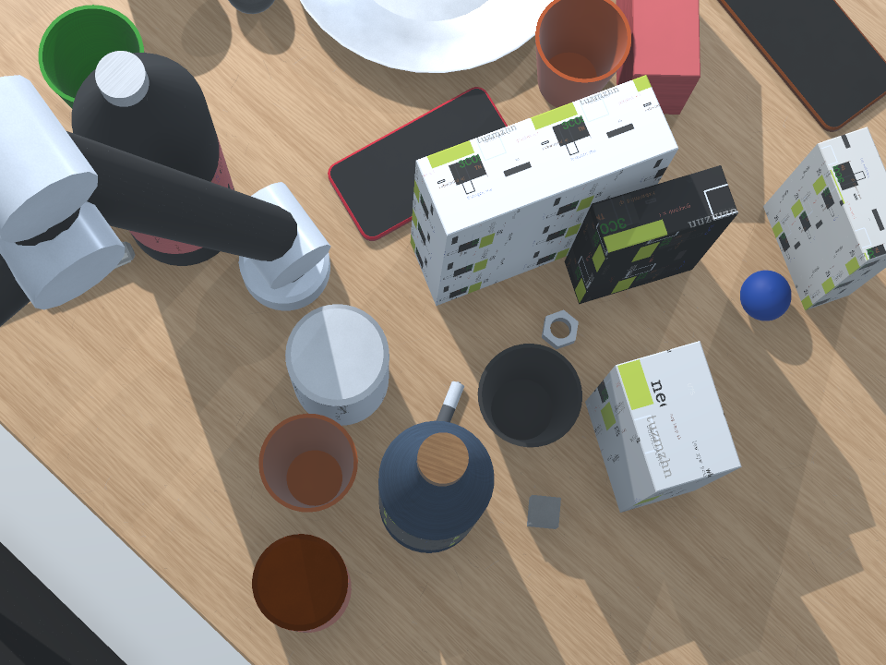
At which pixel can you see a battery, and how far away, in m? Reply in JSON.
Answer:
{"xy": [450, 402], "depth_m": 1.238}

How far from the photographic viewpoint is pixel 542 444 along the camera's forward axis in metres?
1.169

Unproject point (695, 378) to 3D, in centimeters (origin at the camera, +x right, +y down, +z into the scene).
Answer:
(17.1, 3.1, 109.0)

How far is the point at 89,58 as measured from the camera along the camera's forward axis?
125.1 cm

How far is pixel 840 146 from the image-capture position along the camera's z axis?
1.127 m

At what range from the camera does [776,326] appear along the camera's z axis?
1.270 metres

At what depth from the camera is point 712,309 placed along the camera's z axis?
1.271 metres

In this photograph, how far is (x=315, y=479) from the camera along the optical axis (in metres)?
1.229

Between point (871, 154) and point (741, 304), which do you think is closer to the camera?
point (871, 154)

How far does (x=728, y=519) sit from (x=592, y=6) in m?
0.408

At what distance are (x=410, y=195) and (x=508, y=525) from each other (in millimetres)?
270

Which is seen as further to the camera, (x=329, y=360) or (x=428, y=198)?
(x=329, y=360)

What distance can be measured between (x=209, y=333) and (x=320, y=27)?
260 millimetres

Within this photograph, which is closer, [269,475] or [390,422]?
[269,475]

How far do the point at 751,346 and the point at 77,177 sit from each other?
2.222ft

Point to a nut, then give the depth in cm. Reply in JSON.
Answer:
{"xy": [565, 320], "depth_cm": 125.5}

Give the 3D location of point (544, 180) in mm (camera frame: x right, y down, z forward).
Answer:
(67, -100, 1057)

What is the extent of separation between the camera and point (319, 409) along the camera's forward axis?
1.171m

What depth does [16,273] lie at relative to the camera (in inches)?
30.99
